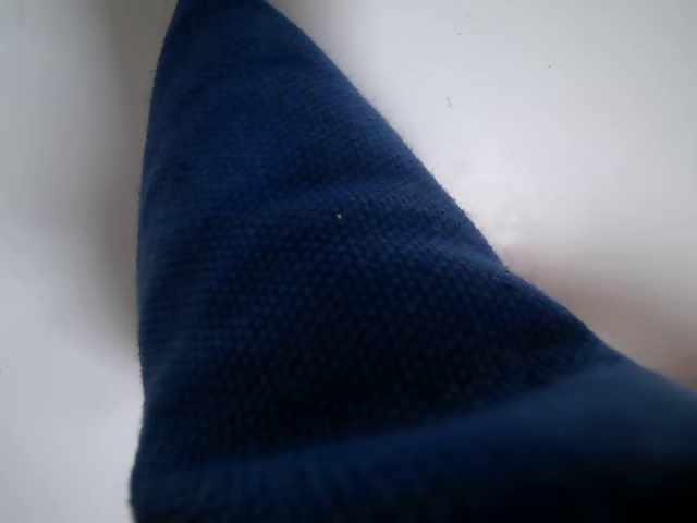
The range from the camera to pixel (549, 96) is 0.106 m.
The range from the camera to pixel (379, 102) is 0.103 m.
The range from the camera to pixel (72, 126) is 0.099 m.
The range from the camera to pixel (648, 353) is 0.152 m.
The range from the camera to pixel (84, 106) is 0.097 m.
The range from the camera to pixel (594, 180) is 0.118 m.
